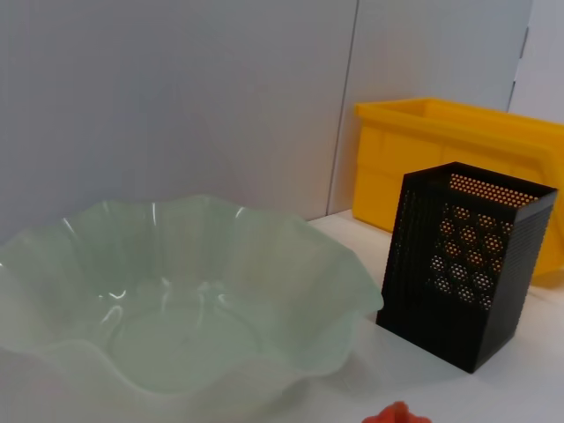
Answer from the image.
* **lens-to-plate distance:** 37.4 cm
* **required jaw opening for the pen holder:** 9.5 cm
